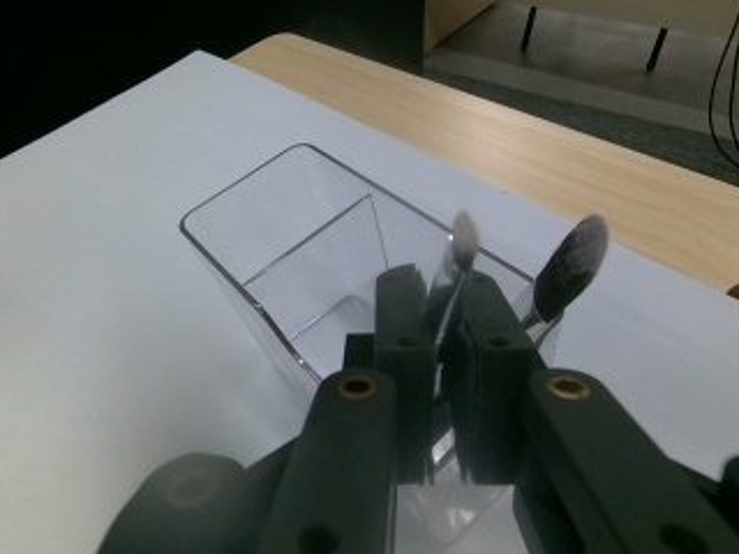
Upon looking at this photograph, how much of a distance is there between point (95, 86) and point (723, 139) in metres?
1.40

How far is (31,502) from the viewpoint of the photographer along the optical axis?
23.6 cm

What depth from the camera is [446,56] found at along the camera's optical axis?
173.8 centimetres

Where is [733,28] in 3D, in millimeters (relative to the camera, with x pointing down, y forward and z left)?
(-539, 1051, -789)

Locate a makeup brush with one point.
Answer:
(460, 248)

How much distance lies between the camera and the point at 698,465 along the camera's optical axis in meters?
0.19

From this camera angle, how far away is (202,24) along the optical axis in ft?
2.76

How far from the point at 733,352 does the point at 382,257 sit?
0.530 feet

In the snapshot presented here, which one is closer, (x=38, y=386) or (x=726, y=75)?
(x=38, y=386)

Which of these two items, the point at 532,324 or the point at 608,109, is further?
the point at 608,109

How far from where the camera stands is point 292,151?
20.2 cm

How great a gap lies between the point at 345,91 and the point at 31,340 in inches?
12.55

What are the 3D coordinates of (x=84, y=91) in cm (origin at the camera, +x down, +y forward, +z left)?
(-27.9, 76.3, 42.7)

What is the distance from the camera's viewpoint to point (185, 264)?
320mm

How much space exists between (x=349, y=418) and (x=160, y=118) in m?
0.45

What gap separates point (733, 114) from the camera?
1289 millimetres

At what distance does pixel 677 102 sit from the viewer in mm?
1354

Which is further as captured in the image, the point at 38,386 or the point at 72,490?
the point at 38,386
